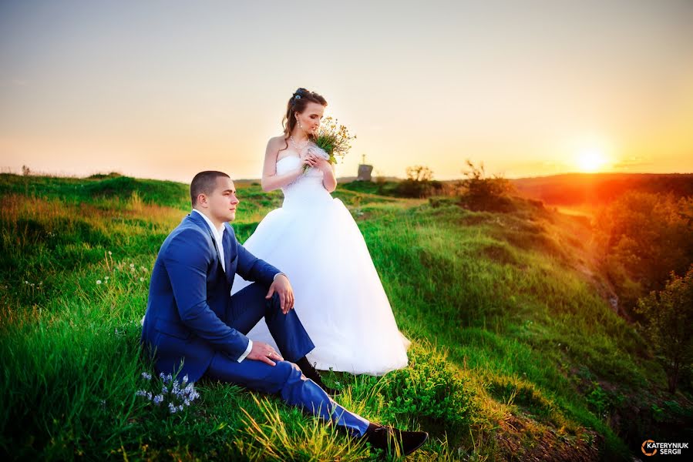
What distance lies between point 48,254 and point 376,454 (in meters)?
7.30

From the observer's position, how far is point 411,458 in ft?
11.8

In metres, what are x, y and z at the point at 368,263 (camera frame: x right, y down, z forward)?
(0.30, 0.45, 5.40)

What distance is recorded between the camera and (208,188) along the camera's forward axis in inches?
143

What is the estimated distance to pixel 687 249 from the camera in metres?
17.9

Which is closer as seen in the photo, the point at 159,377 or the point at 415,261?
the point at 159,377

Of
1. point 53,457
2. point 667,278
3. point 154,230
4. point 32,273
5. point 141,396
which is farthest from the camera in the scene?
point 667,278

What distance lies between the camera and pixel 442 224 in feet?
48.9

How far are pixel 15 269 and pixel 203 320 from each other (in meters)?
5.66

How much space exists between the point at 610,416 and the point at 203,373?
28.0ft

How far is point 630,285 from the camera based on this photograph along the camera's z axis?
16.9m

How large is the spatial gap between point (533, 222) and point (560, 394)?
33.5 feet

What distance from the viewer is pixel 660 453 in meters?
8.16

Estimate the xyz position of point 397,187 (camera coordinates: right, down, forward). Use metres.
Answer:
(4.27, -3.66, 33.31)

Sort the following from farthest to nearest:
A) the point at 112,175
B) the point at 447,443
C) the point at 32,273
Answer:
the point at 112,175, the point at 32,273, the point at 447,443

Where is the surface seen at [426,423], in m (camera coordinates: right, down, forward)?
(0.94, 2.25, 4.63)

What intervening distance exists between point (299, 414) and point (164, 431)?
100cm

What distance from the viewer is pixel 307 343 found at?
386 centimetres

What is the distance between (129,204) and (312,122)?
8.90 metres

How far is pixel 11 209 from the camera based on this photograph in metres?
8.21

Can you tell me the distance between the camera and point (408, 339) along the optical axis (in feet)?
19.9

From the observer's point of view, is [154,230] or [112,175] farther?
[112,175]

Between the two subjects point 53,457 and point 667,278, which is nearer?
point 53,457
